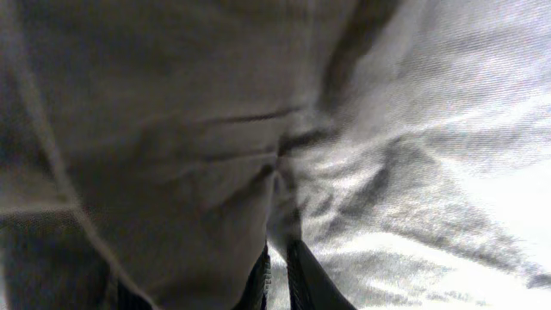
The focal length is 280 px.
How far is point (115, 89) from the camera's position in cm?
8.4

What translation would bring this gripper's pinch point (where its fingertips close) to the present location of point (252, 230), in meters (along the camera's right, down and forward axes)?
(-0.009, -0.005, 0.012)

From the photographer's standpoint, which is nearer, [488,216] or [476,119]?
[476,119]

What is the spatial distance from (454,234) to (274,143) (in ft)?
0.28

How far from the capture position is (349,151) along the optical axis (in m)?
0.10

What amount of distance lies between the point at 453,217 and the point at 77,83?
0.14m

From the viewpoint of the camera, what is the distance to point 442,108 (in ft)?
0.29

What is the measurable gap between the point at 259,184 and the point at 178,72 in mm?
46

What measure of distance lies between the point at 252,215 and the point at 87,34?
76 millimetres

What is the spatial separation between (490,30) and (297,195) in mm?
76

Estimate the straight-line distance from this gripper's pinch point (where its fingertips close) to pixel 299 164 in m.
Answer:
0.03

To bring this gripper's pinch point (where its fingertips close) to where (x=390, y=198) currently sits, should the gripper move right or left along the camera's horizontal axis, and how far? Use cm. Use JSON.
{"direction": "right", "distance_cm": 4.2}

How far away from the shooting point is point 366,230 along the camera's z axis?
106 millimetres

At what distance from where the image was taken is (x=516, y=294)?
0.446 ft

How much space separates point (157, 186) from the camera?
101 mm

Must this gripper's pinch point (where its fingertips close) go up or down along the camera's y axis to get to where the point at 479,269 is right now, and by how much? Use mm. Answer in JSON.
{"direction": "down", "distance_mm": 19}

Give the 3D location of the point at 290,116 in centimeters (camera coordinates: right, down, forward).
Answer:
(0.4, -1.3, 9.2)

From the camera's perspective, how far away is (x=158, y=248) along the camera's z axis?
109 mm

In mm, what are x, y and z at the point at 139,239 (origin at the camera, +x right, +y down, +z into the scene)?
(-53, 32, 106)

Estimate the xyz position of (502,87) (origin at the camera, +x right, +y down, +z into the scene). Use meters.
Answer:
(0.071, -0.021, 0.087)

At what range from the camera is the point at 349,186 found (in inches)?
3.95

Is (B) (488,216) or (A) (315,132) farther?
(B) (488,216)

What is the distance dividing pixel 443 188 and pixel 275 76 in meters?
0.07

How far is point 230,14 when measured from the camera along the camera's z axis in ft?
0.24

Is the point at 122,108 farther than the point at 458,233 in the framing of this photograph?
No
